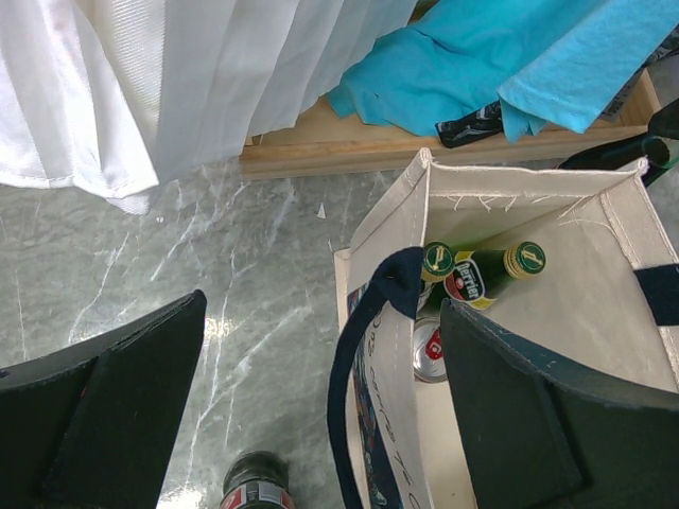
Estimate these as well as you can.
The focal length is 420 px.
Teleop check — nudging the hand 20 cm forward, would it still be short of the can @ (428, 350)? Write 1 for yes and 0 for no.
0
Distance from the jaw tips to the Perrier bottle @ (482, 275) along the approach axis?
approx. 12.9 cm
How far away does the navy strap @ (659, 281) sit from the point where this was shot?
approx. 24.9 cm
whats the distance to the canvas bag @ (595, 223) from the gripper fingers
approx. 22.7 cm
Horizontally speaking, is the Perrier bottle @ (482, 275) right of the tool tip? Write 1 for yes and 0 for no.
1
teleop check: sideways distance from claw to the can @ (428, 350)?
7.6 cm to the right
